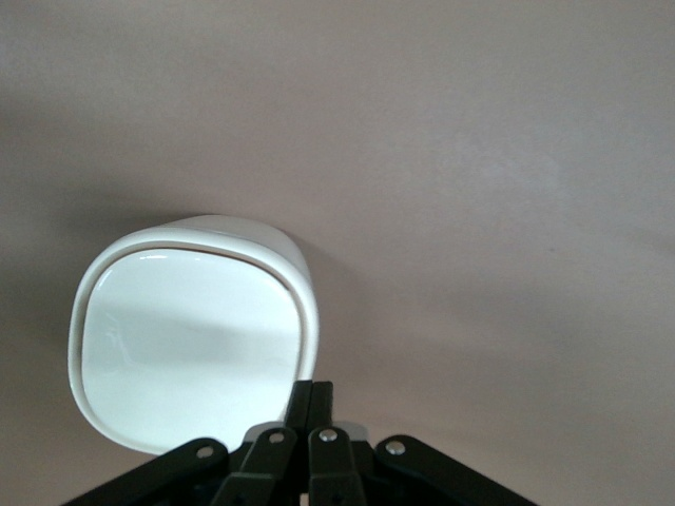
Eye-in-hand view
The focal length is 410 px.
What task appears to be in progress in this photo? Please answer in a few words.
Possibly approaching an object to grasp it

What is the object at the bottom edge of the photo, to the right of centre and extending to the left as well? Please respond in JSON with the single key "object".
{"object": "black gripper"}

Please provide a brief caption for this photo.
Glossy white rounded object on a plain surface

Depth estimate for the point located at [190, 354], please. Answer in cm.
21.0 cm

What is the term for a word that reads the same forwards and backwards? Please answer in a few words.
A palindrome

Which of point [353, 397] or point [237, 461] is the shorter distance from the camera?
point [237, 461]

